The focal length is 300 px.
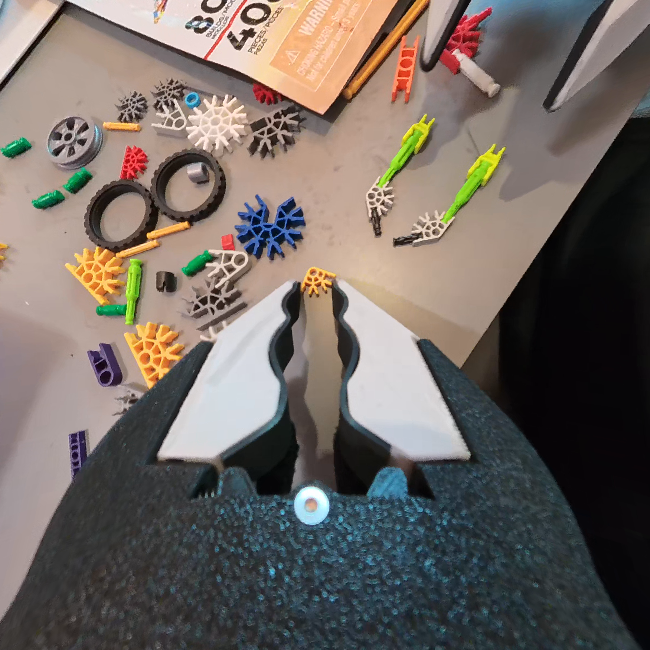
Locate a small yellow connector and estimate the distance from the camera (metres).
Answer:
[318, 281], 0.151 metres

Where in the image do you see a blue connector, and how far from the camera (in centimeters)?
(270, 228), 15.6 centimeters

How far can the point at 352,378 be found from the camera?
82 millimetres

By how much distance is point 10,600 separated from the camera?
148mm

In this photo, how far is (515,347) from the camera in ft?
0.72

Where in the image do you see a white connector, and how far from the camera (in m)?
(216, 124), 0.176 m

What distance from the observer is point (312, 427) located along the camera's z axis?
14.4cm

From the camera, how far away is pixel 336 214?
159 mm

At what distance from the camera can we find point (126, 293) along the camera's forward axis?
0.16m

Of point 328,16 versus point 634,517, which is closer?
point 634,517

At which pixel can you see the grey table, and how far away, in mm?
(347, 159), 164 mm

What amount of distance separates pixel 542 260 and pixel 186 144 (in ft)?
0.77

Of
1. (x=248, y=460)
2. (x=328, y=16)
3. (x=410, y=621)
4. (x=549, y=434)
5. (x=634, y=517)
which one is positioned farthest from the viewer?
(x=549, y=434)

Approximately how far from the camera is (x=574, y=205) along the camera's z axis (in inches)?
6.76

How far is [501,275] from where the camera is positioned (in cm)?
14.4

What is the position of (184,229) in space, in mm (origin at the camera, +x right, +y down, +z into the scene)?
(-82, -56, 169)

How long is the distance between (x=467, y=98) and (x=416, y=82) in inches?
1.18

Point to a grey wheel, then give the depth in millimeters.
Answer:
(73, 143), 184 millimeters

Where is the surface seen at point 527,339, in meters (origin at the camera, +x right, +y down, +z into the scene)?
(0.139, 0.009, 0.210)

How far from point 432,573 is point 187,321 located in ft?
0.49

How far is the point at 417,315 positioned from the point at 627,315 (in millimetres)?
96

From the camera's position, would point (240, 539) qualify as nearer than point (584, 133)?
Yes
